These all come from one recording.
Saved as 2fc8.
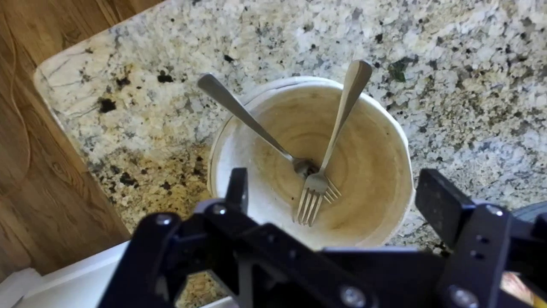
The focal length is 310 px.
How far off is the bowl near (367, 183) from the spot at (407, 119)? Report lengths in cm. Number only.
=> 9.3
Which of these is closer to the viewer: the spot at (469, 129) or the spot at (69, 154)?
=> spot at (469, 129)
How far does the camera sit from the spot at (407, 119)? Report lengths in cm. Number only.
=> 37.7
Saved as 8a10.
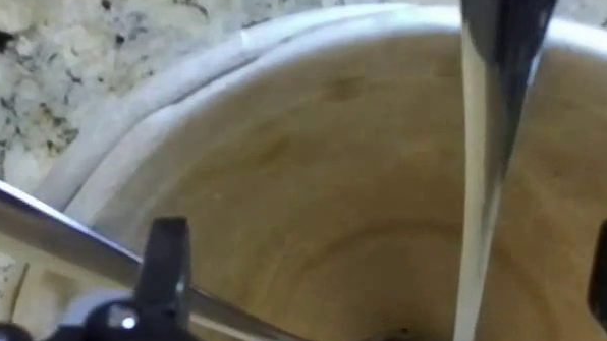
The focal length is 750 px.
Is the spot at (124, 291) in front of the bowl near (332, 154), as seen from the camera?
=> Yes
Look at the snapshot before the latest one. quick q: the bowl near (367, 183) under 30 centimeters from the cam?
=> No
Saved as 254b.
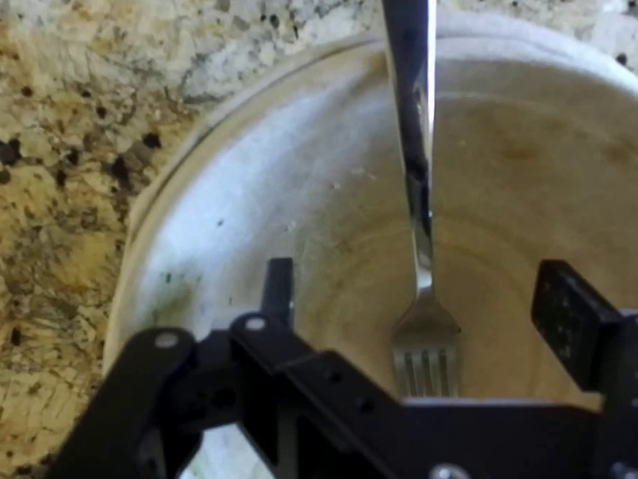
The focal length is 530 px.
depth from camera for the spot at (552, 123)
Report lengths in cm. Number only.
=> 16.5
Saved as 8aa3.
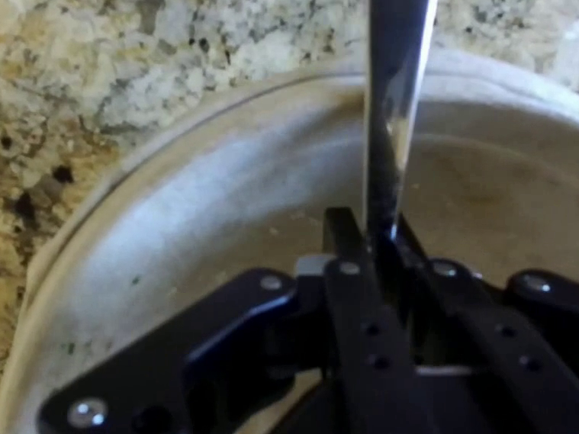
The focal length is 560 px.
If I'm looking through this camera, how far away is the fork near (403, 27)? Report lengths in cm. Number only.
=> 12.0
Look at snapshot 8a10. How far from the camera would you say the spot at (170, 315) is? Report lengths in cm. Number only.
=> 12.1
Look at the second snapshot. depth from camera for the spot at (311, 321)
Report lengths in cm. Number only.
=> 23.0
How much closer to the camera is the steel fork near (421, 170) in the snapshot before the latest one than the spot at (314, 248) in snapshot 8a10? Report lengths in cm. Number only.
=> 6.4
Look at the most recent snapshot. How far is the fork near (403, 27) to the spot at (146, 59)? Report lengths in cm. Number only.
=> 11.2
